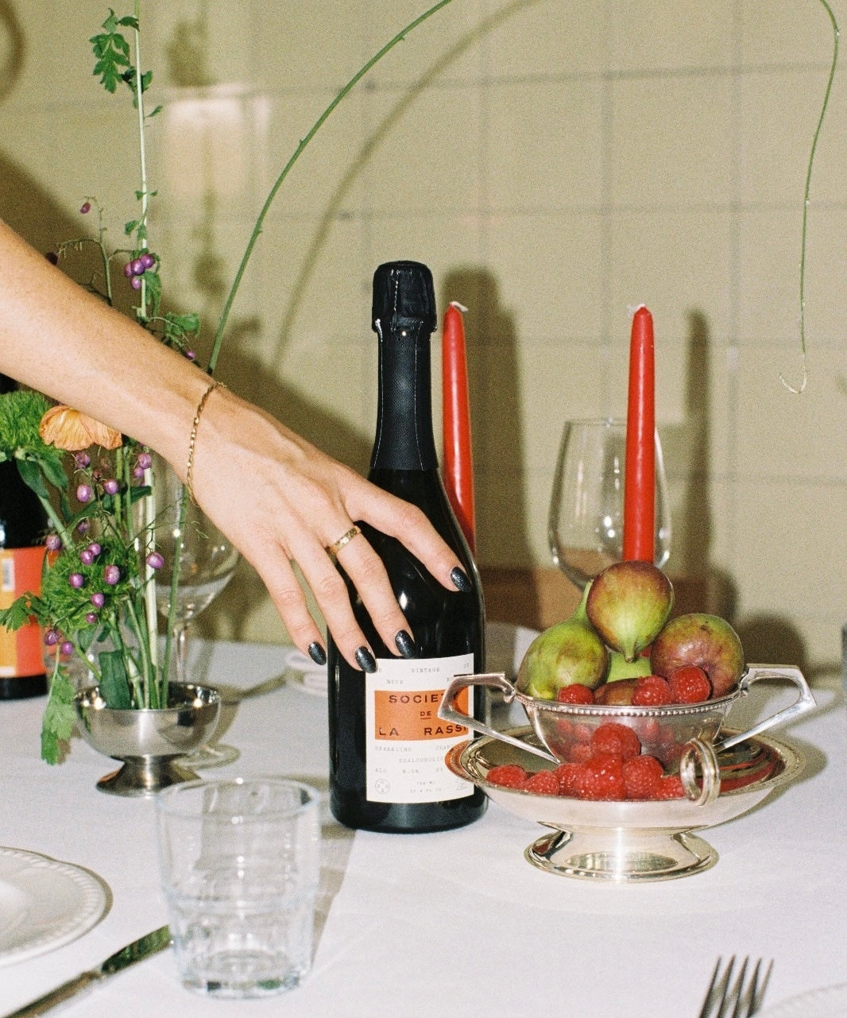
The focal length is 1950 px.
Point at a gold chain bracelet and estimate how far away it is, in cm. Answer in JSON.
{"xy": [195, 437], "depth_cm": 105.8}
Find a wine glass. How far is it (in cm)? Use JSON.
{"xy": [191, 580], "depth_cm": 127.7}
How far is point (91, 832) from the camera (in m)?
1.082
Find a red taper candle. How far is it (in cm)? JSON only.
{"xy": [640, 445], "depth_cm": 115.1}
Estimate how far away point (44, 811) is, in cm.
112.0
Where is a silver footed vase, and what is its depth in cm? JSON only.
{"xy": [148, 737], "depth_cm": 114.6}
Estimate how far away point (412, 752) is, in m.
1.055
